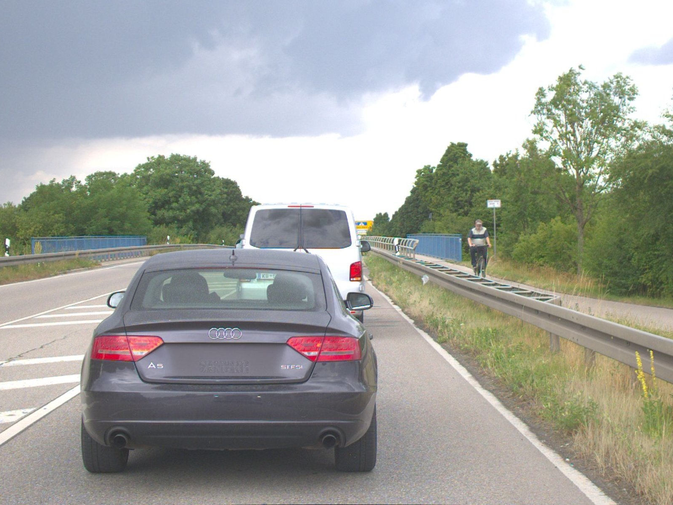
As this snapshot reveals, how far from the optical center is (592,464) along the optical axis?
30.9 ft

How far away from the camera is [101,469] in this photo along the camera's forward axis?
339 inches

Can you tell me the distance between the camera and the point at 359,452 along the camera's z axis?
27.0 ft

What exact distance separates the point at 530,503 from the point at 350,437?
1096 millimetres

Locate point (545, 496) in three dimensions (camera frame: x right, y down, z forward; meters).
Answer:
(1.23, 1.43, 8.47)

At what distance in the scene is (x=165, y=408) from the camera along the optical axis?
26.2 feet

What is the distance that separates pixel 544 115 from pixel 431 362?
26995 millimetres

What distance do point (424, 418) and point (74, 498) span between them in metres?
4.31

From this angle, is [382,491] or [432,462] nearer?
[382,491]

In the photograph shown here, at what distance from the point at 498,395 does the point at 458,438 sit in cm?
292

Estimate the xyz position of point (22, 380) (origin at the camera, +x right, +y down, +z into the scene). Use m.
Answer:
(-3.23, 1.31, 14.79)

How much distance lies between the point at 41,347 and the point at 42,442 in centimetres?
864

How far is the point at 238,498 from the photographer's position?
327 inches

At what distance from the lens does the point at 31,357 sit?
1751cm

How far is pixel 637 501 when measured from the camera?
802cm

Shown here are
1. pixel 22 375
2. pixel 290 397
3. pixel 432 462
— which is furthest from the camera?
pixel 22 375

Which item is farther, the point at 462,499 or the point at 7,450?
the point at 7,450

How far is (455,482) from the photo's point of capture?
8.86 metres

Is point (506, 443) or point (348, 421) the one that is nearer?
point (348, 421)

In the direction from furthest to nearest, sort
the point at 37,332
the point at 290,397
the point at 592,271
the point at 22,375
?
the point at 592,271 → the point at 37,332 → the point at 22,375 → the point at 290,397

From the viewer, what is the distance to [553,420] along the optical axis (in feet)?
37.5

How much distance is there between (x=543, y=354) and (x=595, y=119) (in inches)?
1155

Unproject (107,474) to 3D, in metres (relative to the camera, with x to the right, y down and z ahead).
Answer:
(-1.31, 1.27, 8.28)
